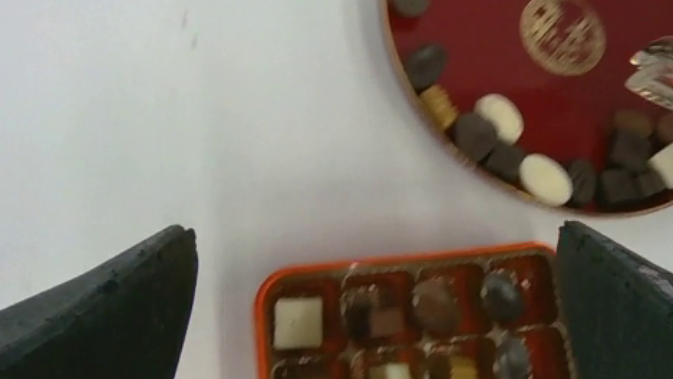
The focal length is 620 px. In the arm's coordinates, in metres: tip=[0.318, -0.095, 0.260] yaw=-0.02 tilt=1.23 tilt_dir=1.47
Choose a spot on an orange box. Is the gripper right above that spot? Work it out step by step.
Orange box: pixel (263, 299)
Spot straight below the gripper: (296, 316)
Offset right in the picture ≈ -0.019 m
Offset up in the picture ≈ 0.006 m
Picture right, in the arm's axes = (cos(yaw), sin(yaw)) = (cos(-0.02), sin(-0.02)) = (1.000, -0.020)
Picture up, in the arm's axes = (-sin(yaw), cos(yaw)) = (0.020, 1.000)
Move = offset right × picture right + offset up × picture up = -0.019 × (1.000, -0.020) + 0.006 × (0.020, 1.000) = (-0.019, 0.006) m
Goal = tip + move = (0.318, -0.095) + (-0.019, 0.006) = (0.299, -0.089) m
Distance to move = √((-0.019)² + 0.006²) = 0.01992 m
Lined up (within 0.02 m)? 0.01992 < 0.02, so yes
